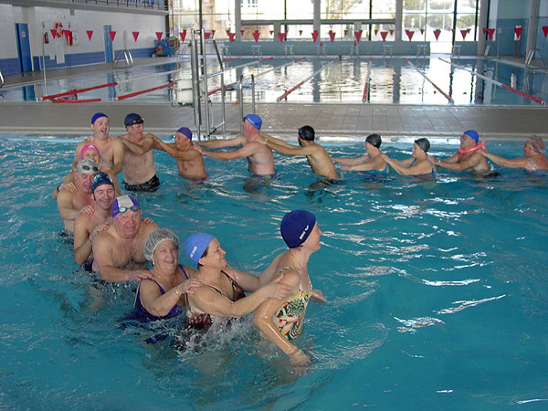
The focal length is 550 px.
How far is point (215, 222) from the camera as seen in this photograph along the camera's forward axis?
6398mm

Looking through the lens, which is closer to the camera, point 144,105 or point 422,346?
point 422,346

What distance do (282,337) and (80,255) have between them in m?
2.22

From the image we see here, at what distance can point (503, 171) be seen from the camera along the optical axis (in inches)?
306

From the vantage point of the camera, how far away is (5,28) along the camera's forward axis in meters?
23.5

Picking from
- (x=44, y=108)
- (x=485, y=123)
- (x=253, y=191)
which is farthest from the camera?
(x=44, y=108)

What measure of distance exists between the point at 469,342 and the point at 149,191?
4.55 metres

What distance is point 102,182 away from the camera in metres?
4.41

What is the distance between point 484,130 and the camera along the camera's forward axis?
9906mm

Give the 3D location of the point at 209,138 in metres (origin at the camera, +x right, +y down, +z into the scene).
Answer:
(-1.10, -1.15, 9.45)

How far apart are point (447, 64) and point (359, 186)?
22.3 metres

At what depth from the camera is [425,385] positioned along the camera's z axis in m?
3.53

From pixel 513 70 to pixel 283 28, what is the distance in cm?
2114

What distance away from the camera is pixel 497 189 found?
7.15 metres

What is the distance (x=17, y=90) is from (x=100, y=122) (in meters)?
13.2

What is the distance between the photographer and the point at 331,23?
1551 inches

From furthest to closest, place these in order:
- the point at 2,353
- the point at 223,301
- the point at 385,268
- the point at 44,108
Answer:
the point at 44,108, the point at 385,268, the point at 2,353, the point at 223,301

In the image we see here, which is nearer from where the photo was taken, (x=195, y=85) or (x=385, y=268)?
(x=385, y=268)

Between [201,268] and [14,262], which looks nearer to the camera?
[201,268]

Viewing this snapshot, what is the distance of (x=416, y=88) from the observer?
17.1 meters

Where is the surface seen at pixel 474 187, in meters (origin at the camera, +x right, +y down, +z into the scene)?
(2.64, -0.23, 7.27)

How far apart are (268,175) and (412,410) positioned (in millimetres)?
4636

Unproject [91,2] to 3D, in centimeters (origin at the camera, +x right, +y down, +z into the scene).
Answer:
(-954, -1064, 2891)
